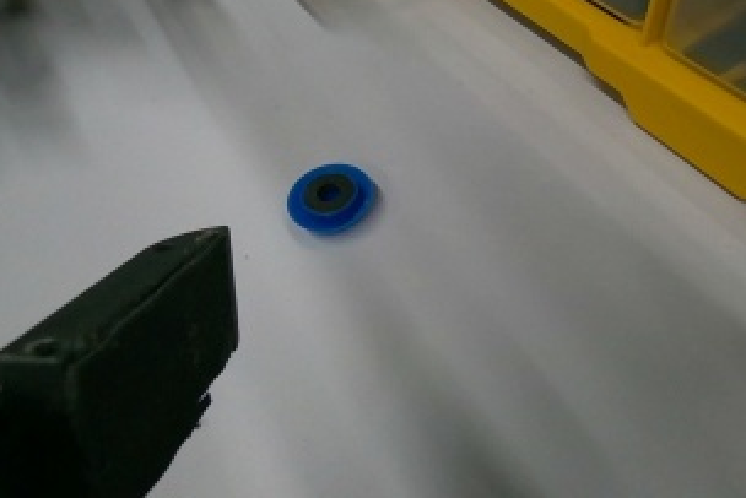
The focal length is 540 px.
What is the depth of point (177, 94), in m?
0.236
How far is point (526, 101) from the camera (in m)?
0.215
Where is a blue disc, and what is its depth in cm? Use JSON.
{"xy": [332, 197], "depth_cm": 18.7}
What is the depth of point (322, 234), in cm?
18.2
